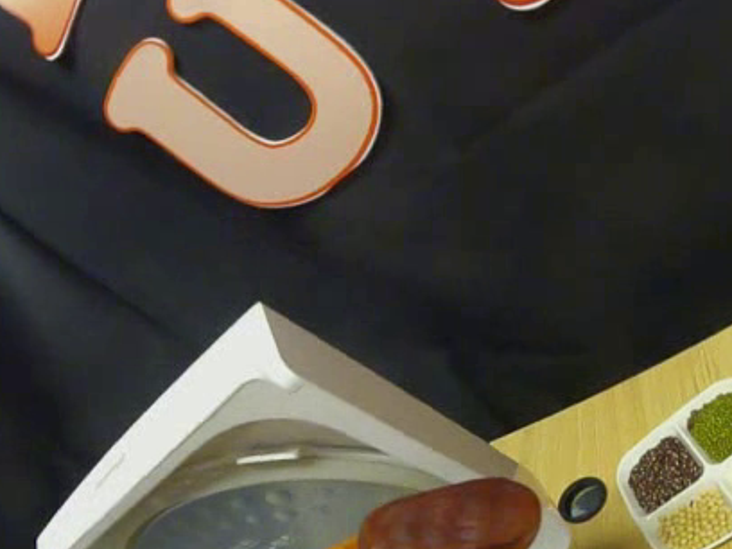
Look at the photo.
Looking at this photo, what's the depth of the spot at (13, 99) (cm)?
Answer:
Somewhere near 68.5 centimetres.
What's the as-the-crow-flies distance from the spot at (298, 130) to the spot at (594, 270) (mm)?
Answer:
That's roughly 371 millimetres.
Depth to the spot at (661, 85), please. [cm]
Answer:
44.6 centimetres, roughly.
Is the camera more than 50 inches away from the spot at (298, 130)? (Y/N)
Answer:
N.
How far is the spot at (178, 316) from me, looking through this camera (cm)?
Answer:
Depth: 90.3 centimetres.
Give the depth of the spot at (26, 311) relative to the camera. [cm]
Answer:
83.7 centimetres, roughly.
